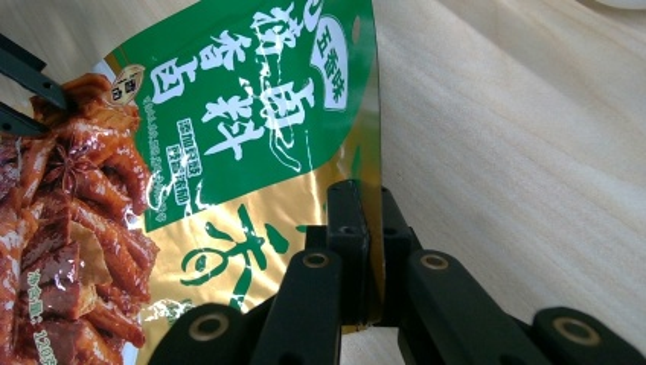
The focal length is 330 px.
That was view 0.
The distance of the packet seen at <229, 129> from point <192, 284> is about 63 mm.
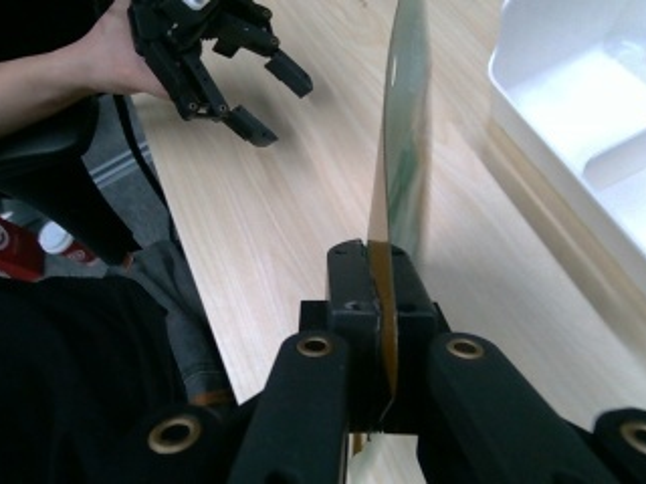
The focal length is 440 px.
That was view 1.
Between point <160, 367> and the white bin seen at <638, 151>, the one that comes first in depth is the white bin seen at <638, 151>.
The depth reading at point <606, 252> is 292 mm.
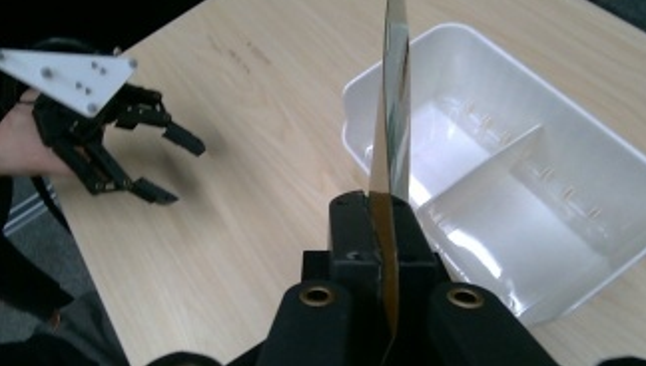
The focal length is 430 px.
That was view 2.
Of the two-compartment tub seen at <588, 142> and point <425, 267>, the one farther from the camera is the two-compartment tub seen at <588, 142>.
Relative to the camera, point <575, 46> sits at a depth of 455 mm.
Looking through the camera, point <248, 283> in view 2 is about 401 mm away.
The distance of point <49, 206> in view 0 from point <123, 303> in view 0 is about 63 mm.
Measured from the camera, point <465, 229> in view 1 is 325 mm away.
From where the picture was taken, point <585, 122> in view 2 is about 315 mm away.
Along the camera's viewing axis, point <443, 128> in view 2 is 435 mm out.
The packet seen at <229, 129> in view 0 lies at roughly 137 mm from the camera.
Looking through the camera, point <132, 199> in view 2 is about 468 mm away.
